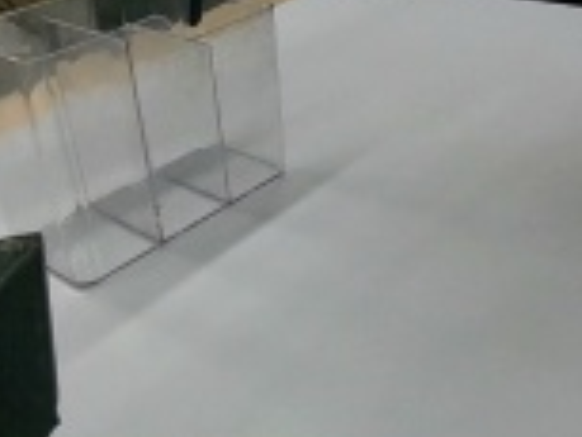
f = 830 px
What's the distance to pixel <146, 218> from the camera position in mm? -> 356 mm
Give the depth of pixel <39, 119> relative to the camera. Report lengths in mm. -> 308 mm
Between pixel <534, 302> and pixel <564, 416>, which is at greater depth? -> Pixel <534, 302>
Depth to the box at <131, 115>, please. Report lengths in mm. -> 330 mm
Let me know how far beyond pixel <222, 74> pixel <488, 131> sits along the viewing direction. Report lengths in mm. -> 85 mm
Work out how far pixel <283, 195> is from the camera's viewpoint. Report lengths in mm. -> 400 mm
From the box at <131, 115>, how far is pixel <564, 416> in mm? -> 196 mm
